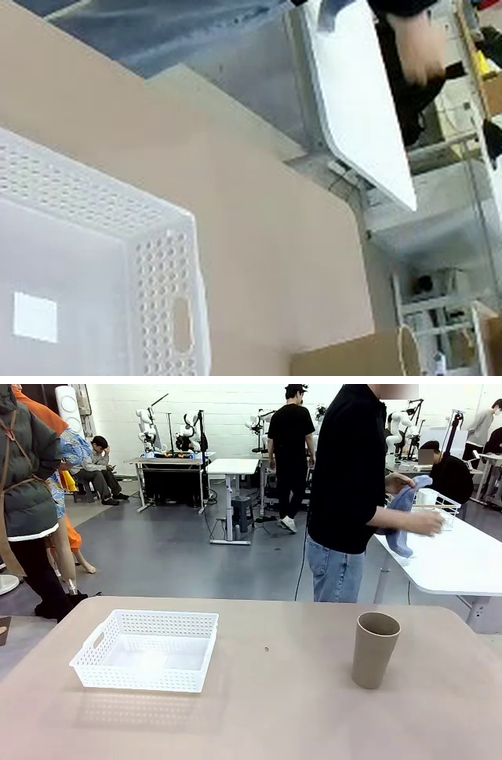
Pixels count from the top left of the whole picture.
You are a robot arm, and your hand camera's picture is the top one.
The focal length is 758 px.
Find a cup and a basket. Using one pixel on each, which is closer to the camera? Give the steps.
Cup: pixel (354, 360), depth ≈ 91.9 cm
Basket: pixel (59, 310), depth ≈ 63.0 cm
Depths: 63.0 < 91.9
Closer to the camera: basket
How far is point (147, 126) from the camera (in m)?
0.82
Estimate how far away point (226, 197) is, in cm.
93.4
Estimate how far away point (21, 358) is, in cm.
58.0
